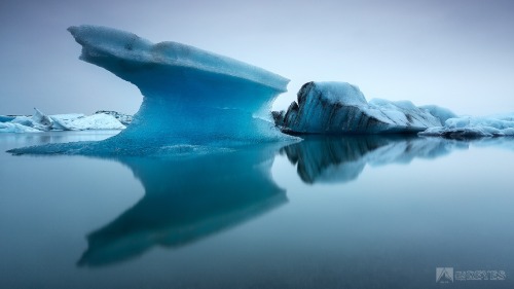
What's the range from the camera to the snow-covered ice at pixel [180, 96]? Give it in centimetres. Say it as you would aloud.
five hundred seven centimetres
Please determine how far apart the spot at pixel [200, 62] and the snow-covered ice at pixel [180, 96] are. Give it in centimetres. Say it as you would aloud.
seventy-six centimetres
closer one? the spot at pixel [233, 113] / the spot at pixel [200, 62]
the spot at pixel [200, 62]
